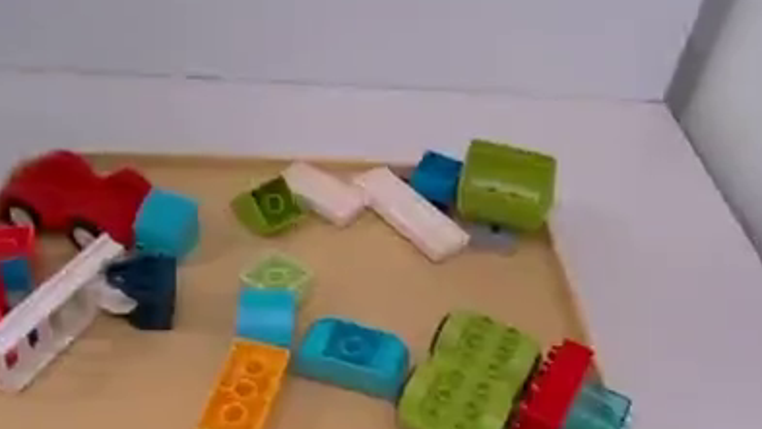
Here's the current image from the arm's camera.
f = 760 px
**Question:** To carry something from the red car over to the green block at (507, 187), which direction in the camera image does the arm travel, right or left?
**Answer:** right

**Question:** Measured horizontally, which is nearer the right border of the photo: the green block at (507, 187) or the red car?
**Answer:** the green block

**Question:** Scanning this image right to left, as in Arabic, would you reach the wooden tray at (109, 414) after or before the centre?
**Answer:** after

